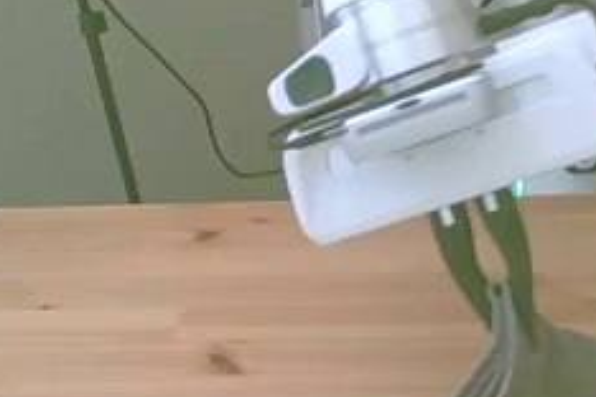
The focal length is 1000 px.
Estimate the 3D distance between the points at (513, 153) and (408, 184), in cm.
6.4
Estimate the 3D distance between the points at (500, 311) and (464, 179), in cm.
8.7
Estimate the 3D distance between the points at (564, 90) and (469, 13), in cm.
6.8
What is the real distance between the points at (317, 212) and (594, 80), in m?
0.180
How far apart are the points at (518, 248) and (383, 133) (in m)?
0.104
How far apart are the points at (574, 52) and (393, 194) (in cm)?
13.2
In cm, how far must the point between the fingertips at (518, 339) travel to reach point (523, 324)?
1.8
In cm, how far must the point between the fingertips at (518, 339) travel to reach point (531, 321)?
2.0
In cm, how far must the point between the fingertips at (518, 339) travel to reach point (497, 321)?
2.1
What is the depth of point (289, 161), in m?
0.590
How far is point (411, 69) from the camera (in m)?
0.547
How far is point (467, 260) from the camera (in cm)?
60.0
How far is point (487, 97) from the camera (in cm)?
57.1
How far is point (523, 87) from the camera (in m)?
0.567
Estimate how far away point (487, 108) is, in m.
0.573
